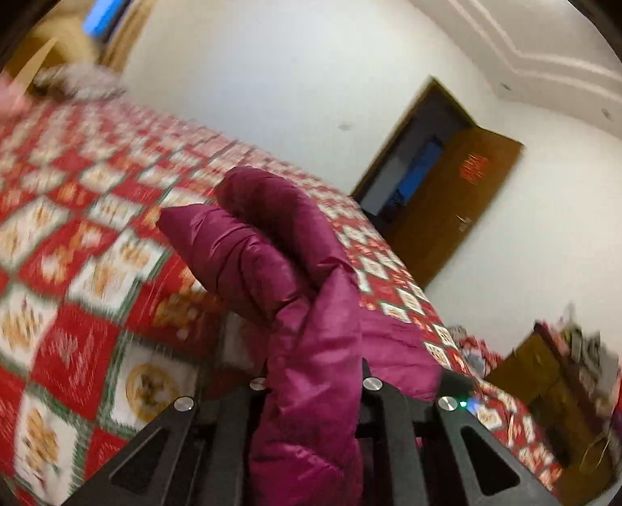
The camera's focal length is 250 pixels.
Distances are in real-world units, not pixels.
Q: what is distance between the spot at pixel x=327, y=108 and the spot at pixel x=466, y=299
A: The distance from the spot at pixel x=327, y=108 to the spot at pixel x=466, y=299 is 2.14 m.
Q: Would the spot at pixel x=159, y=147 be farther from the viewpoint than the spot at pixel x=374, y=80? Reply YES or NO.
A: NO
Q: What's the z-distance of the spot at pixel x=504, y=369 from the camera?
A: From the viewpoint of this photo, the spot at pixel x=504, y=369 is 0.93 m away.
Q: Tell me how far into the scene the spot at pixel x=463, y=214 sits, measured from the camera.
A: The spot at pixel x=463, y=214 has a depth from the camera of 2.11 m.
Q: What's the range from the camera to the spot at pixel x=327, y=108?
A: The distance from the camera to the spot at pixel x=327, y=108 comes out to 1.99 m.
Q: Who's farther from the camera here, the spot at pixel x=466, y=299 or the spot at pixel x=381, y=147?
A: Given the spot at pixel x=466, y=299 and the spot at pixel x=381, y=147, the farther one from the lens is the spot at pixel x=381, y=147.
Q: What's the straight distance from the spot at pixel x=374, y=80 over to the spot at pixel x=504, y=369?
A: The Euclidean distance from the spot at pixel x=374, y=80 to the spot at pixel x=504, y=369 measures 2.49 m.
